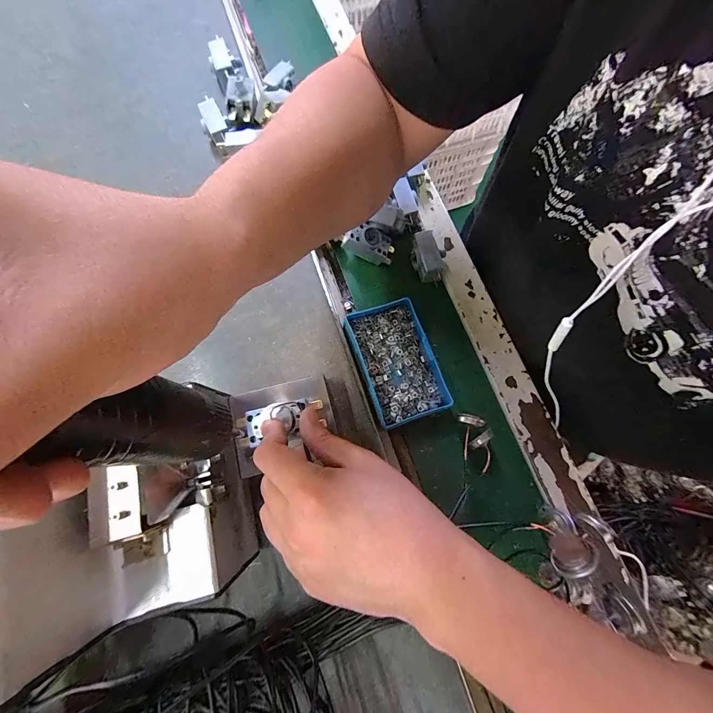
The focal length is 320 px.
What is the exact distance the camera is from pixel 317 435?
22.0 cm

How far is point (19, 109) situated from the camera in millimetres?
367

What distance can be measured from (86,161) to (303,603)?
49.4 cm

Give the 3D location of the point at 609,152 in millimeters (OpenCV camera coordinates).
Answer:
(147, -119, 187)

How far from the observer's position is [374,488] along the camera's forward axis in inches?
6.95

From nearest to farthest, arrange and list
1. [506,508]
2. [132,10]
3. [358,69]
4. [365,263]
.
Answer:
1. [358,69]
2. [506,508]
3. [365,263]
4. [132,10]

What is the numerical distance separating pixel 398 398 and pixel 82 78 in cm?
52.4

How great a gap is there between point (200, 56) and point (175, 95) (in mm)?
62

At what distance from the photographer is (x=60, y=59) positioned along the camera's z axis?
0.387 m

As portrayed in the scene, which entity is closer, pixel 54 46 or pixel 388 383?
pixel 388 383

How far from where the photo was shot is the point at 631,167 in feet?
0.594

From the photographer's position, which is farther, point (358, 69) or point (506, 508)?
point (506, 508)

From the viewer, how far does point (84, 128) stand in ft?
1.196

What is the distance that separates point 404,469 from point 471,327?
0.161 metres

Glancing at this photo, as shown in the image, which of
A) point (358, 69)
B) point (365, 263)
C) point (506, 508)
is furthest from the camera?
point (365, 263)

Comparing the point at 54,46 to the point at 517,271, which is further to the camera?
the point at 54,46

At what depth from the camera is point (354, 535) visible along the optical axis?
16.3cm

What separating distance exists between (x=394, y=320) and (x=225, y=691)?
30.3 centimetres

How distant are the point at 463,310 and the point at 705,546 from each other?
64.8 cm

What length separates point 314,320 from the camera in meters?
0.308

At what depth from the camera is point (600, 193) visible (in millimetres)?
206

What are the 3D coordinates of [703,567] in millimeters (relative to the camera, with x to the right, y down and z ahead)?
(564, 344, 524)

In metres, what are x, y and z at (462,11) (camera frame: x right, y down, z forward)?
(0.058, -0.189, 0.176)
